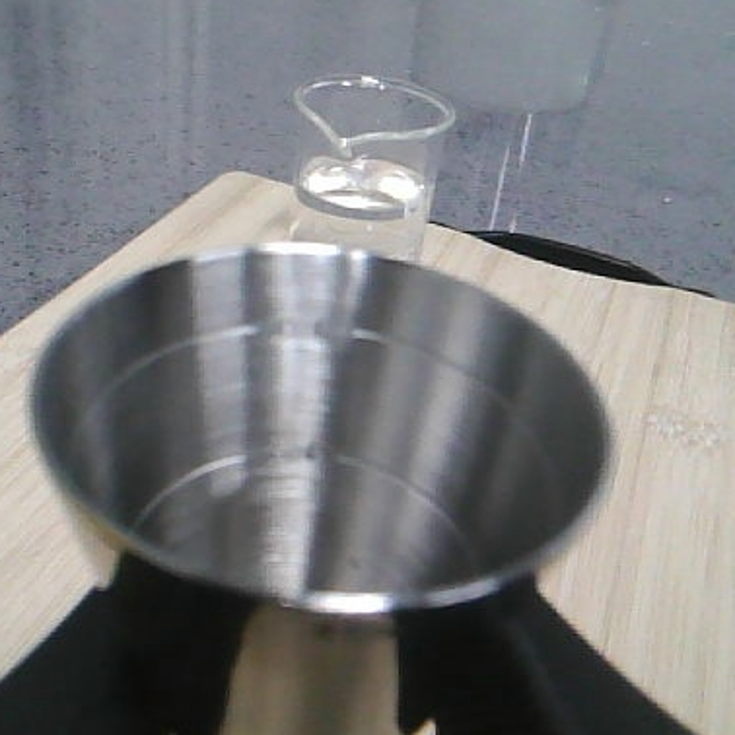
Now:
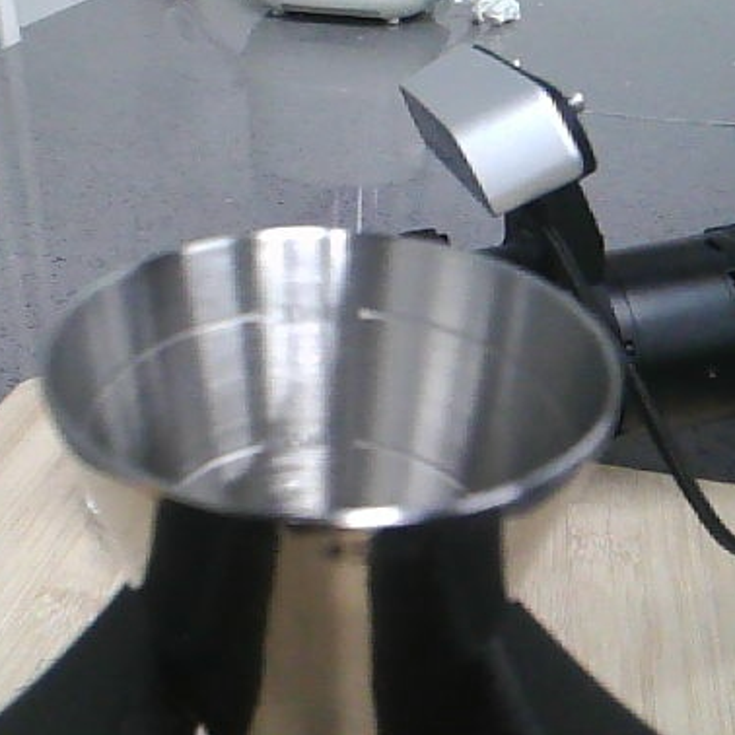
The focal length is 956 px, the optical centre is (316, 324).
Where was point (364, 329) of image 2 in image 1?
moved
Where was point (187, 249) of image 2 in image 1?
moved
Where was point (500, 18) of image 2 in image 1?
out of view
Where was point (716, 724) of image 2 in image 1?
out of view
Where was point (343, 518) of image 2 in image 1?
moved
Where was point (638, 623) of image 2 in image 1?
out of view
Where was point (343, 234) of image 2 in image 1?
moved
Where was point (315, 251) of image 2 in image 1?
moved
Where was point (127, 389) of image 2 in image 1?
moved
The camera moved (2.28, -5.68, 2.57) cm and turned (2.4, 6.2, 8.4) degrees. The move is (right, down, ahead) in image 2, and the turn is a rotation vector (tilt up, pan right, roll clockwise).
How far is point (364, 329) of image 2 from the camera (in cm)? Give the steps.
Same point in image 1: it moved, so can't triangulate
Depth: about 10.5 cm
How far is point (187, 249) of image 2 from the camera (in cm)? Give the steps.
Same point in image 1: it moved, so can't triangulate
Depth: about 9.6 cm
